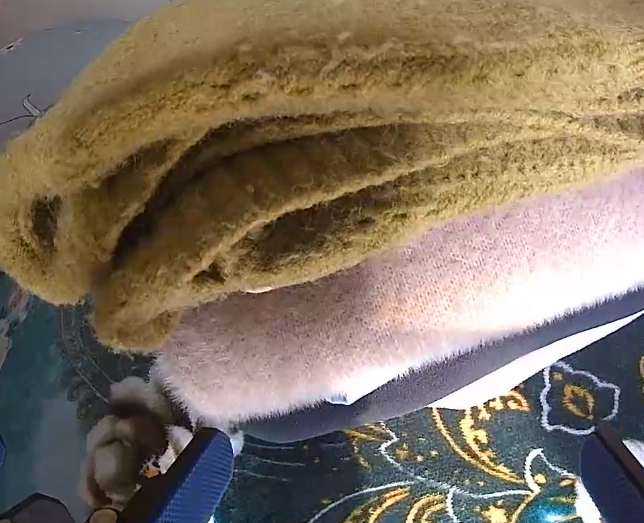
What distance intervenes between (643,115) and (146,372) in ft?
1.250

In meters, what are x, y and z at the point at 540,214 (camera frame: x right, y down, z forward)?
(0.075, -0.018, 0.129)

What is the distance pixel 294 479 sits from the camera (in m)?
0.220

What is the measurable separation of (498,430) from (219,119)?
210 millimetres

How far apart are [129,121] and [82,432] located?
0.360 meters

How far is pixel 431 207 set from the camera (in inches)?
4.24

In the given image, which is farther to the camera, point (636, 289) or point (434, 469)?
point (434, 469)

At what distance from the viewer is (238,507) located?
219mm

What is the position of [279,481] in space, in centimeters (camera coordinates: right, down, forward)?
(-3.1, 12.9, 22.2)

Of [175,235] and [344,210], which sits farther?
[344,210]

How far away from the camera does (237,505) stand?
0.721 ft

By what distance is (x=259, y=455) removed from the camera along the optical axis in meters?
0.236

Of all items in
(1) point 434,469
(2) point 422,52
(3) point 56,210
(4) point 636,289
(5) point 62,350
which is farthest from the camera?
(5) point 62,350

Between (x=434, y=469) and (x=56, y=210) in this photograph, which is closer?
(x=56, y=210)

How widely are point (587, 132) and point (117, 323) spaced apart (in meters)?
0.130

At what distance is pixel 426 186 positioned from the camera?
10.7cm

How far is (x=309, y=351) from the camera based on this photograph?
14.1cm

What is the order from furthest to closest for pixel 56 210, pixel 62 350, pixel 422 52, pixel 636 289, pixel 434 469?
pixel 62 350 → pixel 434 469 → pixel 636 289 → pixel 56 210 → pixel 422 52

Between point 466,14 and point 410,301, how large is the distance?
0.091 metres

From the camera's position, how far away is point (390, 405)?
0.581 feet

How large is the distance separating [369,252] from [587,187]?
0.284ft

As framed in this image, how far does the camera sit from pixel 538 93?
3.04 inches

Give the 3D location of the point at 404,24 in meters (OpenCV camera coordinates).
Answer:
(0.015, -0.053, 0.080)
